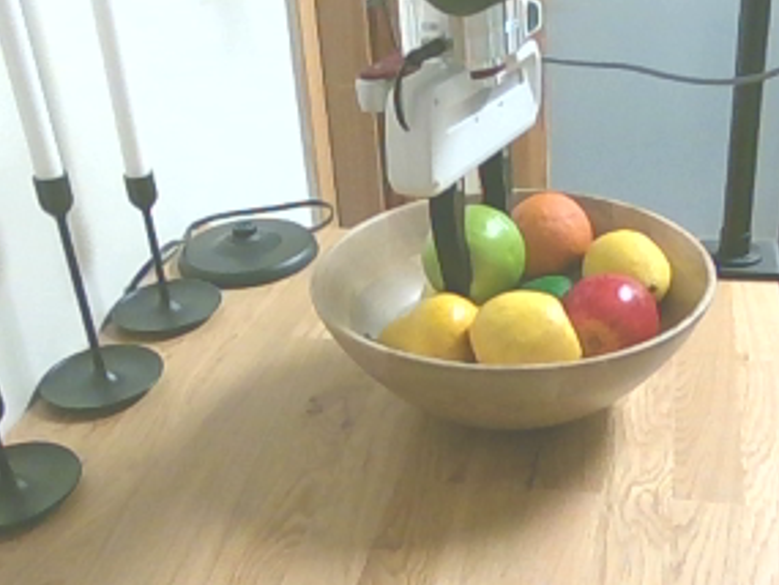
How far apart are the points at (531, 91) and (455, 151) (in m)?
0.140
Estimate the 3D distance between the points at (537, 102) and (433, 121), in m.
0.179
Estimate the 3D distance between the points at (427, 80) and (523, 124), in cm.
15.2
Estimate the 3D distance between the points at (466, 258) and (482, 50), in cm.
15.2
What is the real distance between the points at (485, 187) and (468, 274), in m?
0.088
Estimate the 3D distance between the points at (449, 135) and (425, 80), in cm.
4.2
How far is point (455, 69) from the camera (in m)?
0.744
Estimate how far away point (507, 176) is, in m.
0.855
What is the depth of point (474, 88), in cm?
76.8
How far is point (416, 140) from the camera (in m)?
0.721
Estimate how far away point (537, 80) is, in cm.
86.1
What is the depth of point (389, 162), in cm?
73.6
